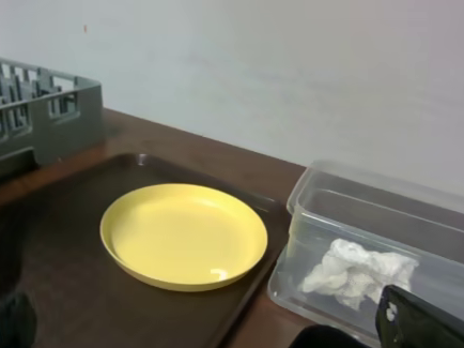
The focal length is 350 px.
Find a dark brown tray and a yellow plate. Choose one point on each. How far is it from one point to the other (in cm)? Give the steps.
Dark brown tray: pixel (132, 333), depth ≈ 28.5 cm
Yellow plate: pixel (182, 231), depth ≈ 40.7 cm
Difference in the image plane ≈ 7.8 cm
Depth difference = 40.7 - 28.5 = 12.2 cm
Straight-line distance = √(difference in the image plane² + depth difference²) = √(7.8² + 12.2²) = 14.5 cm
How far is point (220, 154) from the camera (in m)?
0.63
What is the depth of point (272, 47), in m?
0.56
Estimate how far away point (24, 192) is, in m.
0.46
